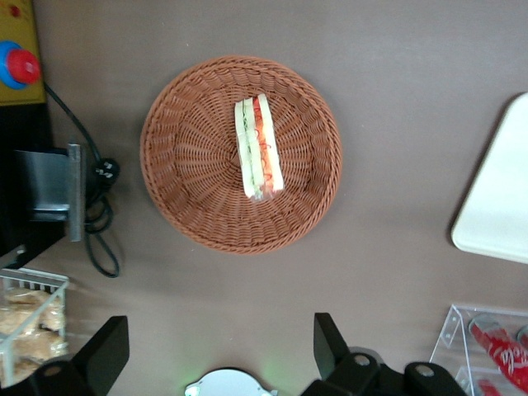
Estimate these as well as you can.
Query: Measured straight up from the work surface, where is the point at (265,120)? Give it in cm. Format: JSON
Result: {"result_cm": 6.5}
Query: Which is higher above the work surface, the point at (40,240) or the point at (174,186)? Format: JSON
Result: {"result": "point at (40,240)"}
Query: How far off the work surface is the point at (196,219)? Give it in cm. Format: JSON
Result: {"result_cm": 3.2}
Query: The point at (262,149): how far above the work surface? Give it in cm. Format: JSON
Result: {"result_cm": 9.4}
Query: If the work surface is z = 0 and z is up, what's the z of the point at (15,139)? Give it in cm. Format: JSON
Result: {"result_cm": 7.8}
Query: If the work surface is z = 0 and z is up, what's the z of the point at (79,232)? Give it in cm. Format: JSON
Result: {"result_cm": 7.8}
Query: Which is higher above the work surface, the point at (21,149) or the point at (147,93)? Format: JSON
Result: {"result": "point at (21,149)"}
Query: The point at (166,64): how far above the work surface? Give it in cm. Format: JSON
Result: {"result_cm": 0.0}
